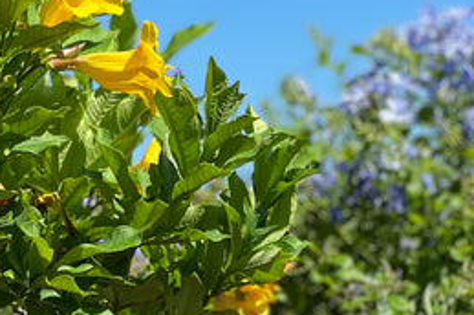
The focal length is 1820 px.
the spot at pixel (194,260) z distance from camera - 41.1 in
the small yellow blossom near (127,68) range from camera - 40.3 in
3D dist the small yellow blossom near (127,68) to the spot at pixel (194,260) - 4.6 in
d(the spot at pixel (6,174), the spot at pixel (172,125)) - 3.7 in
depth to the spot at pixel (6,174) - 39.3 in
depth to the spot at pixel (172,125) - 38.9 in
